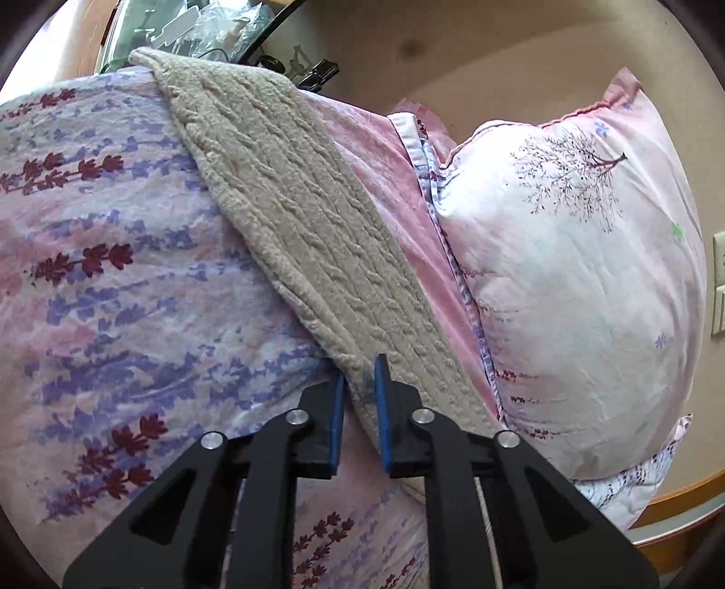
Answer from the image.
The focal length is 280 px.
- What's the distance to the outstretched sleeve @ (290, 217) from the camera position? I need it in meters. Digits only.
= 0.118
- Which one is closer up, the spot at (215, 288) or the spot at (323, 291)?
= spot at (215, 288)
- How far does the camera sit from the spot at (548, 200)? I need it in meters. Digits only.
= 0.192
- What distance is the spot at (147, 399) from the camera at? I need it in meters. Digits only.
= 0.065
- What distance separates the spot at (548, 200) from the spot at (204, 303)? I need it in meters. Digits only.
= 0.257
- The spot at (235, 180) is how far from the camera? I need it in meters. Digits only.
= 0.098
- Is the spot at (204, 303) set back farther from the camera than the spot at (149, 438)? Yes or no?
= Yes
